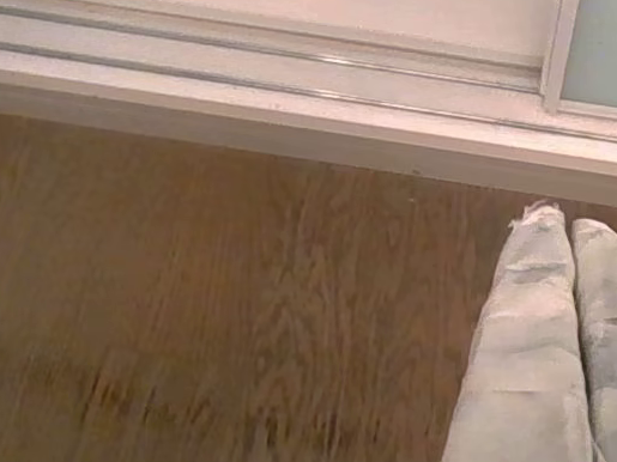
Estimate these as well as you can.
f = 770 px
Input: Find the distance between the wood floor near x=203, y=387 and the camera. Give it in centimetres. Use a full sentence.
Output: Along the camera's viewing axis, the wood floor near x=203, y=387 is 70.5cm out.
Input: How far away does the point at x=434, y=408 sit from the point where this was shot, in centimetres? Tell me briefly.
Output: The point at x=434, y=408 appears at a camera distance of 65.7cm.
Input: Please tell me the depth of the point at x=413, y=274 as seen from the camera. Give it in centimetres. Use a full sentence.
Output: In camera coordinates, the point at x=413, y=274 has a depth of 71.5cm.
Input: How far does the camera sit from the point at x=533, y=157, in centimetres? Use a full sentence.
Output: Seen from the camera, the point at x=533, y=157 lies at a depth of 68.7cm.
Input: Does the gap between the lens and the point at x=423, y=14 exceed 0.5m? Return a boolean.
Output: True
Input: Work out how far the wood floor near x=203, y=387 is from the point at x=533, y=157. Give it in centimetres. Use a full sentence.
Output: The vector from the wood floor near x=203, y=387 to the point at x=533, y=157 has a length of 35.8cm.
